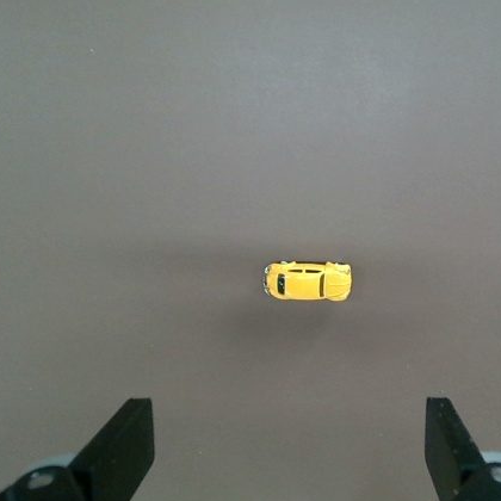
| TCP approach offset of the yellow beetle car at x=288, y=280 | 15.6 inches |
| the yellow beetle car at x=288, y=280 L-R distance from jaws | Left: 1.1 inches |
